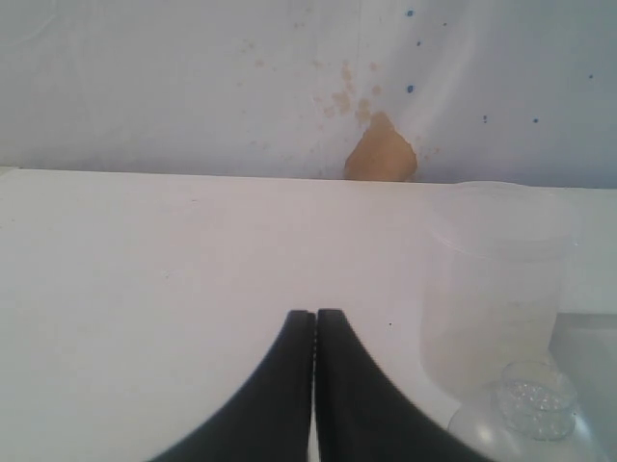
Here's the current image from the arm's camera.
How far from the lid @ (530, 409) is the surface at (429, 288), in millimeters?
~99 mm

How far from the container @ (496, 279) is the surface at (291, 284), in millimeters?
~238 mm

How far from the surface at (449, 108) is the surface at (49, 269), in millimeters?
~557 mm

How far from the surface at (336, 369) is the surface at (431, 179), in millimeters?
~692 mm

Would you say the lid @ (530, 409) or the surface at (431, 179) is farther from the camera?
the surface at (431, 179)

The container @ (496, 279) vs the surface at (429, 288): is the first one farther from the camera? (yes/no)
no

